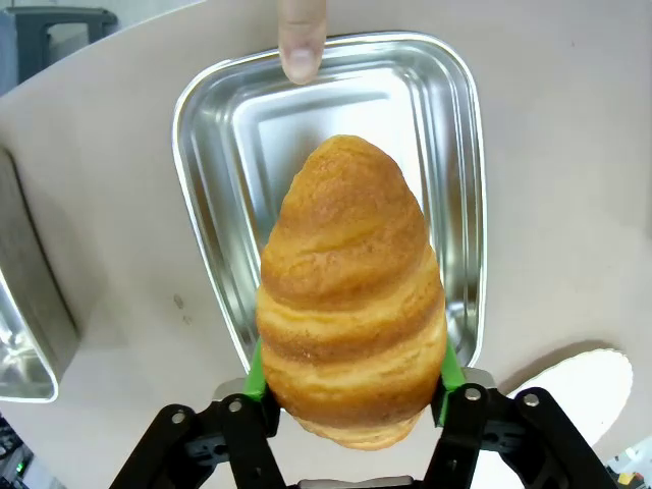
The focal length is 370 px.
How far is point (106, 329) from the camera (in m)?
0.227
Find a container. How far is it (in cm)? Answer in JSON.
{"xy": [392, 89], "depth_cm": 17.2}
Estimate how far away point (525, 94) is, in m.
0.175
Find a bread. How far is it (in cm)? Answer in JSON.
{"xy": [351, 320], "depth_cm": 9.8}
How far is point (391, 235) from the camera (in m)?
0.098
